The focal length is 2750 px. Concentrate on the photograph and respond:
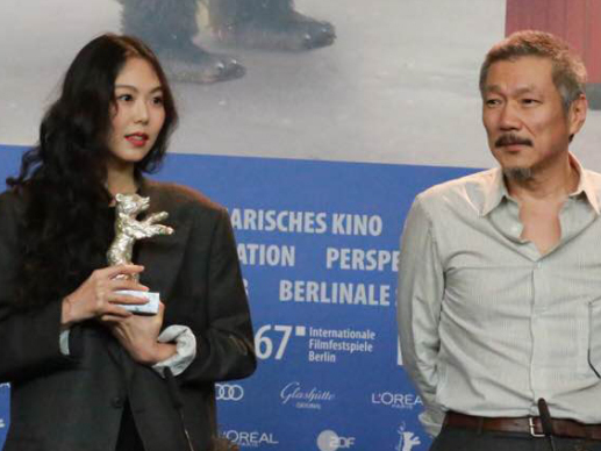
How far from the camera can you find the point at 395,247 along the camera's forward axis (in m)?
10.5

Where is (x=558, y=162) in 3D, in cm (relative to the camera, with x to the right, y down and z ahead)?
(64, -16, 678)

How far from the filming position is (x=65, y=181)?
6383mm

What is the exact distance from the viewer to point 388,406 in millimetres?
10428

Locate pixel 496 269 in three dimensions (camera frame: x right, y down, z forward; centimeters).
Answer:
(47, 10, 659)

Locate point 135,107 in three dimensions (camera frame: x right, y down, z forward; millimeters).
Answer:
(-390, -278, 6483)

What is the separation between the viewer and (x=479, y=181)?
6919mm

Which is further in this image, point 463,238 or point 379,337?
point 379,337

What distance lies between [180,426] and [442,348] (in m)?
0.83

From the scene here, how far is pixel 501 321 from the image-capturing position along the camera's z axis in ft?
21.4

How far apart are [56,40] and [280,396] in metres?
1.64

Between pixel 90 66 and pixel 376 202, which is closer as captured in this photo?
pixel 90 66

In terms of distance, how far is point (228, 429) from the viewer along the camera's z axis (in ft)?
34.1

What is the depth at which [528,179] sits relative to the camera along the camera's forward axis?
6.75 m

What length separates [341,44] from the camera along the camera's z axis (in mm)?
10585

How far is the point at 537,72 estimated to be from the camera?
6.73 meters

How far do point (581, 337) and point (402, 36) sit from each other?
168 inches

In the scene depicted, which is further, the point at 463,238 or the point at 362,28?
the point at 362,28

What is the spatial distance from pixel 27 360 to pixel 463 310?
44.1 inches

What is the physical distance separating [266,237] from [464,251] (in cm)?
386

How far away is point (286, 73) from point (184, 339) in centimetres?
435
